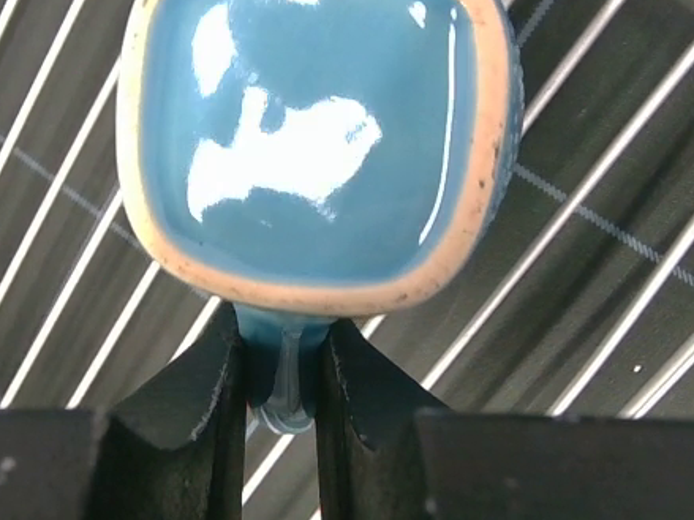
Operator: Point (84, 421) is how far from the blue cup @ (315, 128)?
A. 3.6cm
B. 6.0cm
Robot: B
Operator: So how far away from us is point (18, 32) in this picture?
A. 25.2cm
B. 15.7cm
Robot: A
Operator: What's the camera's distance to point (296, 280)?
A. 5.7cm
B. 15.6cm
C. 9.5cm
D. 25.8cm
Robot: C
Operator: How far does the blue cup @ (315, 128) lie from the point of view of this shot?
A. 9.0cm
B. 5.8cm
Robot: A
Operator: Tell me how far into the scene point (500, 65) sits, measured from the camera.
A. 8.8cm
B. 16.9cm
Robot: A
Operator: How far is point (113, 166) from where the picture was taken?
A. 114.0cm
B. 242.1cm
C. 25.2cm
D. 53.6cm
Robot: C
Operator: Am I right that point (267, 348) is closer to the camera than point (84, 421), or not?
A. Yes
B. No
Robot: B
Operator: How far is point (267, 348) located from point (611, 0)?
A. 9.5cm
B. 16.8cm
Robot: B
